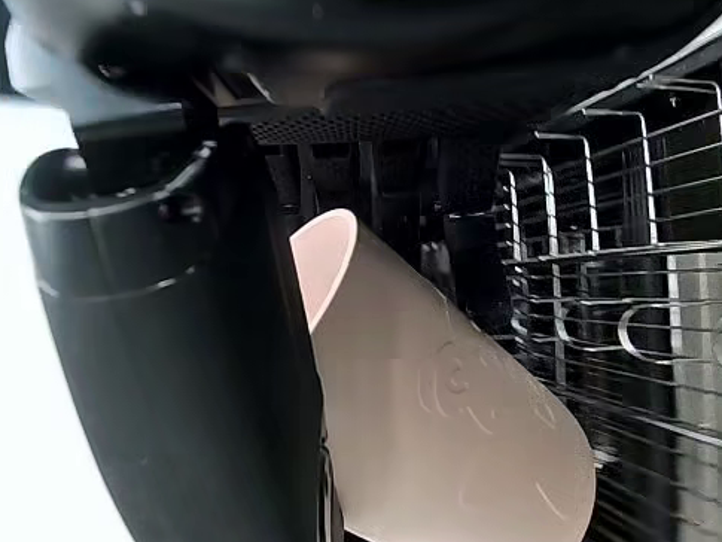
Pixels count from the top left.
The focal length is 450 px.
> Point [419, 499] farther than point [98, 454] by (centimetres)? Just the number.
4.9
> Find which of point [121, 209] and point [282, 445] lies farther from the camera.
point [282, 445]
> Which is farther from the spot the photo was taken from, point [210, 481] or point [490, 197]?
point [490, 197]
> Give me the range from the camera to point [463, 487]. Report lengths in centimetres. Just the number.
11.7
